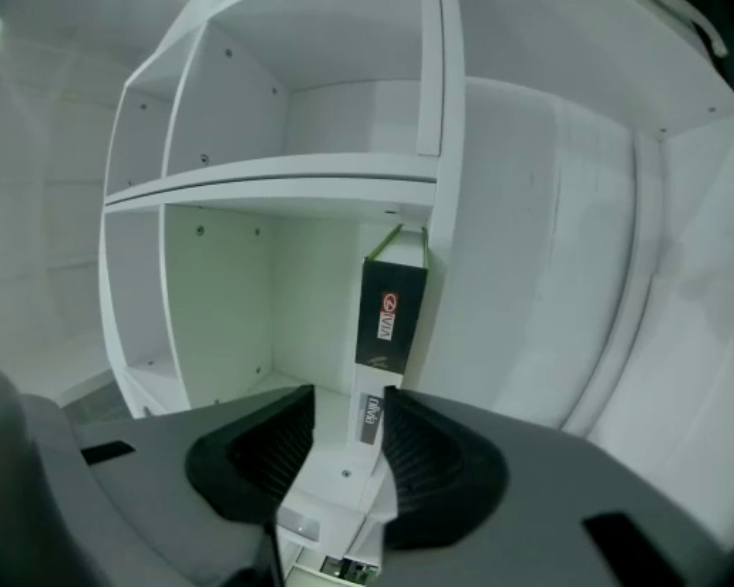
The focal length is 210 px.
(1) Tell me how far into the scene pixel x=423, y=432 sits, measured from the camera. Answer in m. Format: JSON
Solution: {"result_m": 0.077}
(2) what depth is pixel x=339, y=164 at
Answer in m. Format: JSON
Solution: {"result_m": 0.133}
(3) Distance between pixel x=339, y=164 and pixel x=307, y=329 please
Answer in m. Format: JSON
Solution: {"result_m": 0.374}
